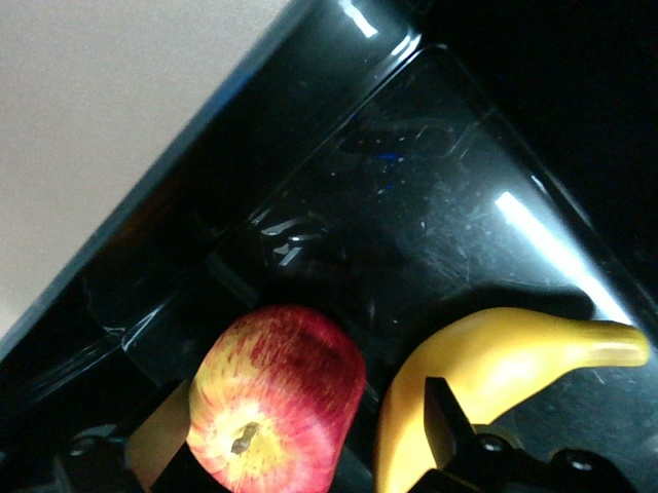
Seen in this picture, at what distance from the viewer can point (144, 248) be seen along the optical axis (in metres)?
0.12

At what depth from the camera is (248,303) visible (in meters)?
0.20

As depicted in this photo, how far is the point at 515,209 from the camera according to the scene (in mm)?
168

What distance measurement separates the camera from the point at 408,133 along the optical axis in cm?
16.6

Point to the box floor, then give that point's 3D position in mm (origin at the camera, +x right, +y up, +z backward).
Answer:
(411, 204), at (35, 20, -174)

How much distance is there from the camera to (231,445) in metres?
0.13

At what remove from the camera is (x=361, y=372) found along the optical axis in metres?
0.16

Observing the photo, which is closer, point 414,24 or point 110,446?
point 110,446

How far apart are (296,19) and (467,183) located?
11.8 centimetres

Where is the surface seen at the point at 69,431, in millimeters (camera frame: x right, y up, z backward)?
(-117, -80, -175)

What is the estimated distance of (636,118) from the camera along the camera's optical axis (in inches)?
3.90

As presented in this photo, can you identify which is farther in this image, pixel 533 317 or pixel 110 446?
pixel 533 317

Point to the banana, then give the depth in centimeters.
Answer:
(503,359), 14.9 centimeters

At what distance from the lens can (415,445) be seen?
156mm

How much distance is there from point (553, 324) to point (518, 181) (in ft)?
0.19

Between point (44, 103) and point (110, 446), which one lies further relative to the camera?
point (44, 103)

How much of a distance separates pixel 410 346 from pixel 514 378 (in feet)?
0.17

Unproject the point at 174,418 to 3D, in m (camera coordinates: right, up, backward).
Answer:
(-0.054, -0.057, -0.136)

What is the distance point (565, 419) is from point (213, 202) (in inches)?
7.42
